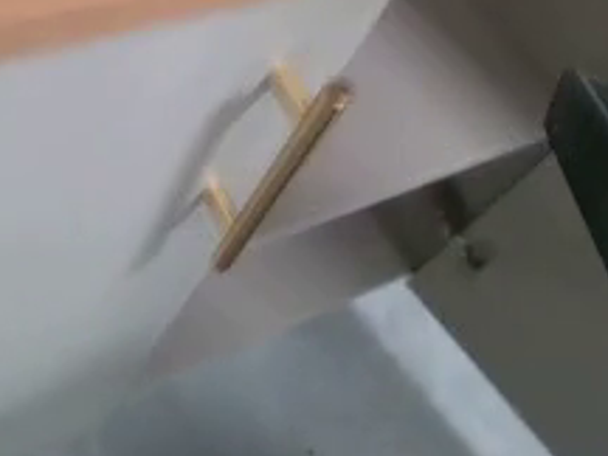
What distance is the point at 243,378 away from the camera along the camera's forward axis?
1.001m

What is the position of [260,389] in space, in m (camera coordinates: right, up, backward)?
(-0.051, -0.172, -1.006)

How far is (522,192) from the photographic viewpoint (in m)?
0.849

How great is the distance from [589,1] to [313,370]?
500 mm

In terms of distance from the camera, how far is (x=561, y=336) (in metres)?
0.888

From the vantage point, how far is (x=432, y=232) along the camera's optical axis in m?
0.956

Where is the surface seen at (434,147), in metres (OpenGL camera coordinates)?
(0.098, 0.064, -0.733)

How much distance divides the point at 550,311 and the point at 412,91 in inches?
10.40

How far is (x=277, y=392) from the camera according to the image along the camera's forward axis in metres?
1.013

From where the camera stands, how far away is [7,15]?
18.4 cm

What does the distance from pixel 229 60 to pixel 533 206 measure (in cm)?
55.6

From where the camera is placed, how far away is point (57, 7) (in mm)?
190

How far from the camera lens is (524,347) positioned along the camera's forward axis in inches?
36.59

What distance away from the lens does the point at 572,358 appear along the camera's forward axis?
890 millimetres

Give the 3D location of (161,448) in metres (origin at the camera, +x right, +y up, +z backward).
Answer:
(-0.146, -0.221, -0.931)

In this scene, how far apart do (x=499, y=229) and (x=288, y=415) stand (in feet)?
1.006
